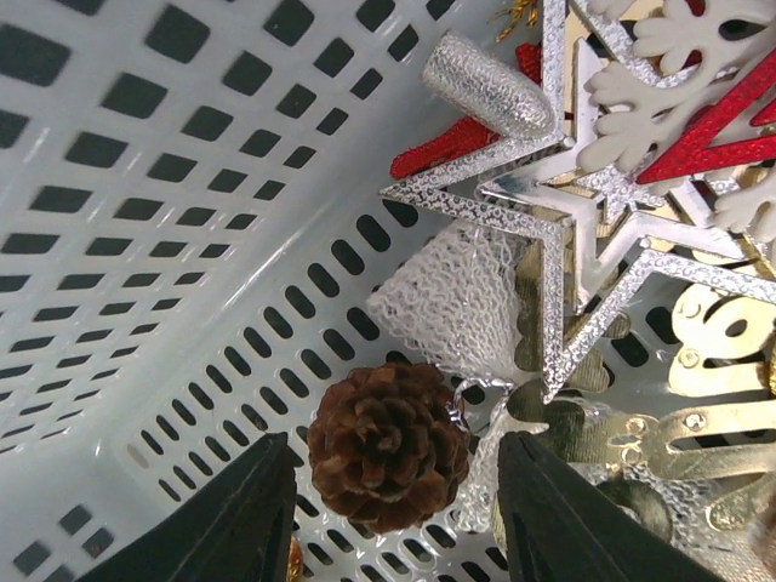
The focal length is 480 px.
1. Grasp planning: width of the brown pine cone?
3.6 cm.
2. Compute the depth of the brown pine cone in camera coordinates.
9.7 cm.
